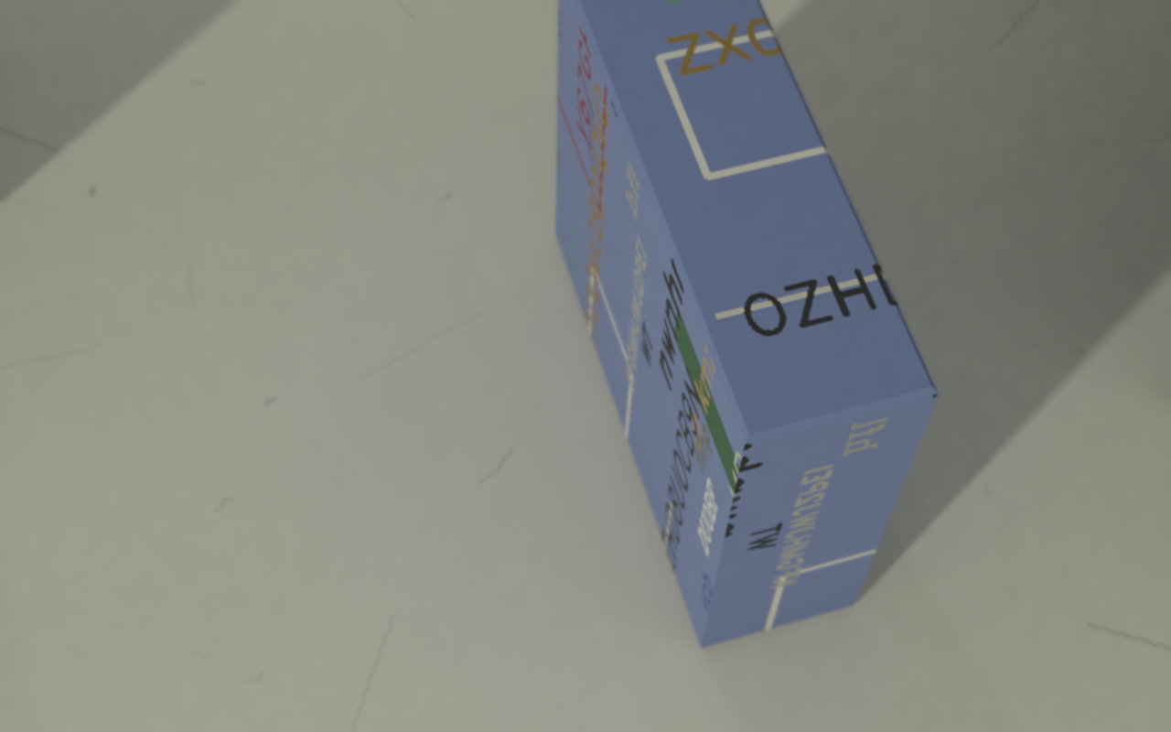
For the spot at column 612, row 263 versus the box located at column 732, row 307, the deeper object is the spot at column 612, row 263.
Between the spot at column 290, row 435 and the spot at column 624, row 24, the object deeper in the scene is the spot at column 290, row 435.
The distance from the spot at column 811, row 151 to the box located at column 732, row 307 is 2.8 cm.
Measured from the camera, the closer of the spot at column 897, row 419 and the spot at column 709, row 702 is the spot at column 897, row 419.
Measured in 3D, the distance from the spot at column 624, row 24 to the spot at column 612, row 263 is 4.0 cm.
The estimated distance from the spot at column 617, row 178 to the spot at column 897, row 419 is 5.7 cm.
